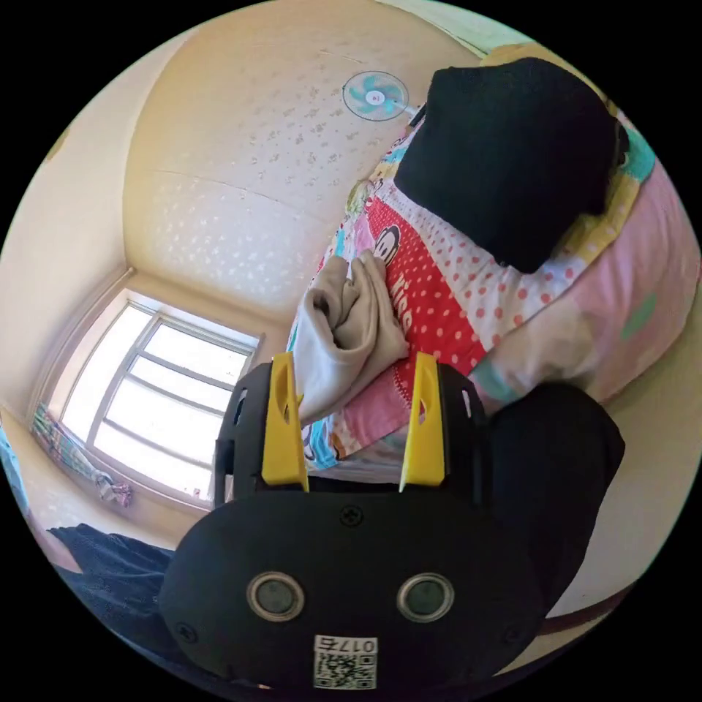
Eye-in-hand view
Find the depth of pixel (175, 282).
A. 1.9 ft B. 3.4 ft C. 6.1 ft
C
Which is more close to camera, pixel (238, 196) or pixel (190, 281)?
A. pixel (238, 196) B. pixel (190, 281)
A
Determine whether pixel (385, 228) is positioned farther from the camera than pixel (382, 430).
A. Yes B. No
A
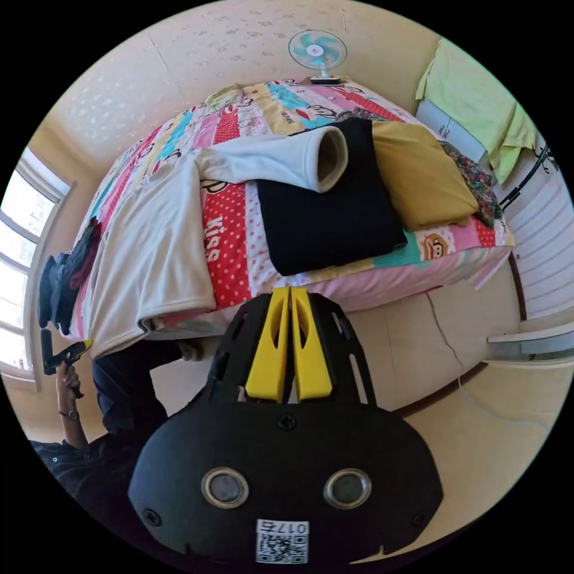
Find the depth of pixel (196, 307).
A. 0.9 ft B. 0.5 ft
A
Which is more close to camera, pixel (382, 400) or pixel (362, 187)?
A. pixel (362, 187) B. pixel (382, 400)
A
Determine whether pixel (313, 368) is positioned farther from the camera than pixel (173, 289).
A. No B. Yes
A
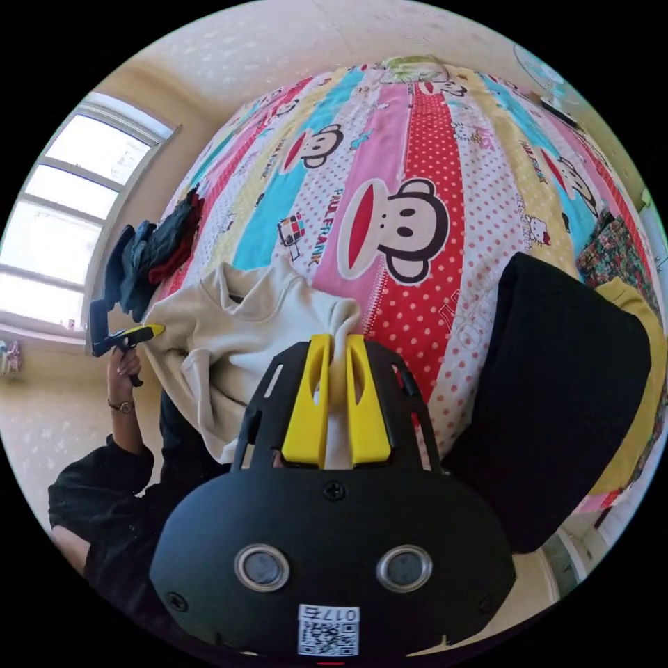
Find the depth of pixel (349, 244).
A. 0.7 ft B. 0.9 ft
B
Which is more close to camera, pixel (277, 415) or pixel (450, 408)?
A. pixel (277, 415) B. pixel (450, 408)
A
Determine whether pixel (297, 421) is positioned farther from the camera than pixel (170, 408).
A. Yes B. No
B
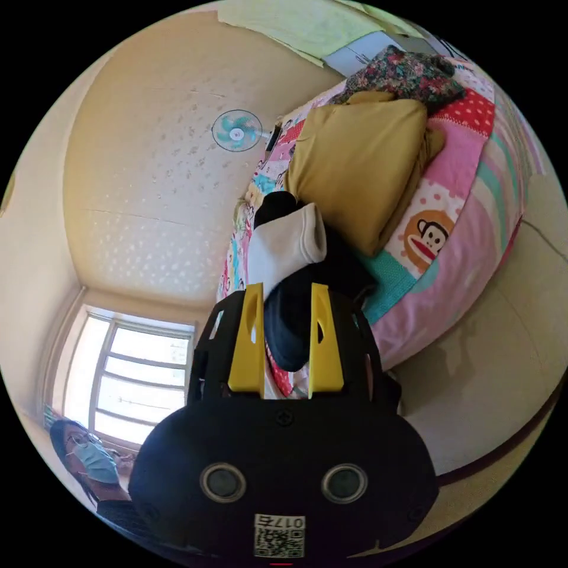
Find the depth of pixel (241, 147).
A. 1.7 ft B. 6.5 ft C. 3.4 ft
C
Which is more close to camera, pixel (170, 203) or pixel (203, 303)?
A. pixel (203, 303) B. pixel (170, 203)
B
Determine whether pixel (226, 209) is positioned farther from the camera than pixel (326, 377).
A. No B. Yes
B
